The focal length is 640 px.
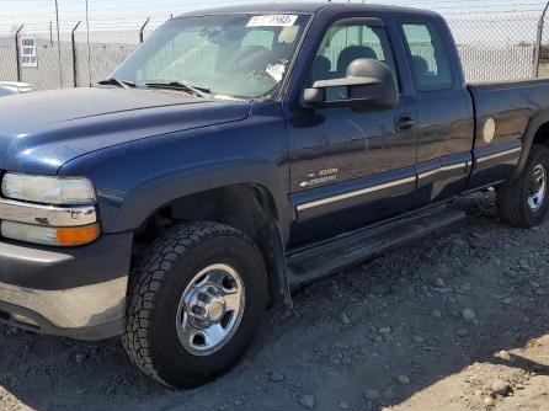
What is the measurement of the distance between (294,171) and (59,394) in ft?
5.55

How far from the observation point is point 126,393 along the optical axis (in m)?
3.25

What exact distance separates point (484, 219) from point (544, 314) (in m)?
2.15

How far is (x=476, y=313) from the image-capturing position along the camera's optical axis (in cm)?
435

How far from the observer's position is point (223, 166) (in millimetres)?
3157

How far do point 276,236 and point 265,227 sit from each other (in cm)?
8

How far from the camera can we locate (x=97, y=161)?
8.96ft

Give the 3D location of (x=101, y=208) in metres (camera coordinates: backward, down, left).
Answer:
(-2.72, 0.01, 0.74)

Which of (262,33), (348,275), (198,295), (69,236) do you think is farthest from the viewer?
(348,275)

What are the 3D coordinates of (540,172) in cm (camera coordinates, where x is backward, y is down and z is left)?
(-634, -32, -260)

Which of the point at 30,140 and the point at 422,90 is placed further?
the point at 422,90

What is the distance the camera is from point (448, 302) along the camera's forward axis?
450 centimetres

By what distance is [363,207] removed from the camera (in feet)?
13.7

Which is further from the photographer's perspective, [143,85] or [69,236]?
[143,85]

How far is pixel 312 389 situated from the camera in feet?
11.0

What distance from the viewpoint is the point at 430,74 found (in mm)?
4731

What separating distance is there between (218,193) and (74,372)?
123cm

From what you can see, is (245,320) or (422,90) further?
(422,90)

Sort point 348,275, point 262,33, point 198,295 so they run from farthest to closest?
point 348,275 > point 262,33 > point 198,295

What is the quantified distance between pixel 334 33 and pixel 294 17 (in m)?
0.27

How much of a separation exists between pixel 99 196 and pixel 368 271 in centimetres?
272

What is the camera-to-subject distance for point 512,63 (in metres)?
14.1

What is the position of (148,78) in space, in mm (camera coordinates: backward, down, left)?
(-4196, -844, 836)
